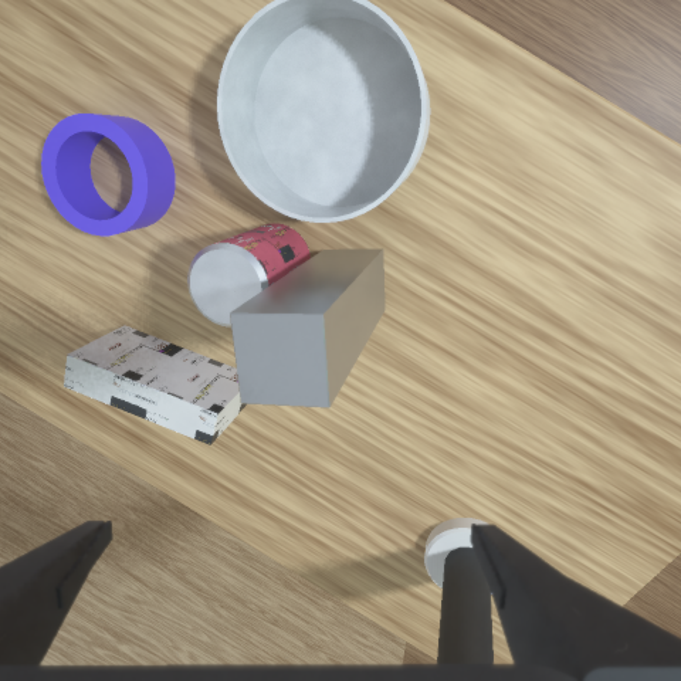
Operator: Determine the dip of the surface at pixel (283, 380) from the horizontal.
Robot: 0°.
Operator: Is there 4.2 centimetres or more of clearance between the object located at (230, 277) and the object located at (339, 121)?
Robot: Nope.
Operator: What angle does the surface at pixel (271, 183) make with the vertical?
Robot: 3°.
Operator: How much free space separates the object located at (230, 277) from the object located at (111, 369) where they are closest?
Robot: 9.6 centimetres.
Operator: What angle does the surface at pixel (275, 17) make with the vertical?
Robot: 2°.
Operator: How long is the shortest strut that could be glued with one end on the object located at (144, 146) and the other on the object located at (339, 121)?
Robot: 8.6 centimetres.
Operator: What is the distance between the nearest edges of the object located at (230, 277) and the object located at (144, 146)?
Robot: 8.4 centimetres.
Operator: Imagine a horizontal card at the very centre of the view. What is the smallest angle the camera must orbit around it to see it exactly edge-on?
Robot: 67°.
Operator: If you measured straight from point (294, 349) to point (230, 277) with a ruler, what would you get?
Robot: 12.3 centimetres.
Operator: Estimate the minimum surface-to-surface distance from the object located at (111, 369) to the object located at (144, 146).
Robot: 10.4 centimetres.
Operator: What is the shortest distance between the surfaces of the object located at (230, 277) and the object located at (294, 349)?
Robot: 1.2 centimetres.
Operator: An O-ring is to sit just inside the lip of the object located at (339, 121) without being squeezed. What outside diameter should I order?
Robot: 15.5 centimetres.
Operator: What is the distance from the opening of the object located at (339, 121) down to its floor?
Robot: 6.2 centimetres.
